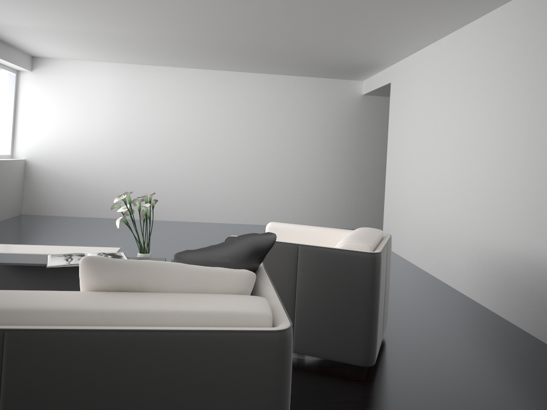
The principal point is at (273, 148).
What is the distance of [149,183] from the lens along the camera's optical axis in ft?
24.9

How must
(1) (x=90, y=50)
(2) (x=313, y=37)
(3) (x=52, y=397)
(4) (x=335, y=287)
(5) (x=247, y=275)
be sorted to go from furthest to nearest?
(1) (x=90, y=50), (2) (x=313, y=37), (4) (x=335, y=287), (5) (x=247, y=275), (3) (x=52, y=397)

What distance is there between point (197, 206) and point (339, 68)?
3152 mm

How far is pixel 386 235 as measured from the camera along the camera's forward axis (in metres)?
3.17

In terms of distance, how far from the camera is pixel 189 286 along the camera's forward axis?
1.50m

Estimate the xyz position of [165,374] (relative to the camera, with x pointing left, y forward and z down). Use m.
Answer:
(0.29, 1.27, 0.61)

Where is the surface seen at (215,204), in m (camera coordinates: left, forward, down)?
(0.95, 7.70, 0.91)

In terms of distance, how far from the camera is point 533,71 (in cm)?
344

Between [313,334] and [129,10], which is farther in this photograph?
[129,10]

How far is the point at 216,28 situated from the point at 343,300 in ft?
11.4

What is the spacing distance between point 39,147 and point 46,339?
6.98m

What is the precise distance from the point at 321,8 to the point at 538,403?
10.8 feet

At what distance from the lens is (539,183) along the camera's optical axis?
130 inches

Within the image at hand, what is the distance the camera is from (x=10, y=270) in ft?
11.4

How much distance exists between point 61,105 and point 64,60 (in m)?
0.74

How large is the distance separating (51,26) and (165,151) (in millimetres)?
2736

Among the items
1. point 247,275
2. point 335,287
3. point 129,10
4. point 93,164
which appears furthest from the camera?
point 93,164

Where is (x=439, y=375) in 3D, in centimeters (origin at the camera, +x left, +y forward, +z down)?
(-91, 258, 124)

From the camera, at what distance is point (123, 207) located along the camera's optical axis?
12.4ft

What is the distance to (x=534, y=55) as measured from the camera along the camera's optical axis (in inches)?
135

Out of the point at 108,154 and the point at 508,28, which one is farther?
the point at 108,154

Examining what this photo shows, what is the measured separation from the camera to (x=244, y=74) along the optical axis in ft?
25.5
